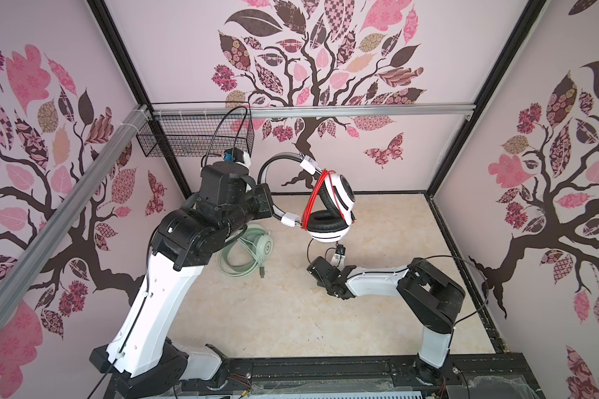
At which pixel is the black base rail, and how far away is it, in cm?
(308, 377), 76.4 cm
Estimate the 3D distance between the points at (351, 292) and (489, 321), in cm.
60.8
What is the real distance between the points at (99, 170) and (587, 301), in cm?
126.1
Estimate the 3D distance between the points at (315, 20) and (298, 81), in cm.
18.1
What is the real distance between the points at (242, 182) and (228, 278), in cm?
64.5
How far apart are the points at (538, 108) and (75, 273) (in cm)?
131.9
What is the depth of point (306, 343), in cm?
81.9
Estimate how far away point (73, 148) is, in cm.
63.8
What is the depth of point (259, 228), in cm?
101.7
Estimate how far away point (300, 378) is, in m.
0.758
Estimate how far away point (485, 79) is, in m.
0.872
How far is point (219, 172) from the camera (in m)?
0.379
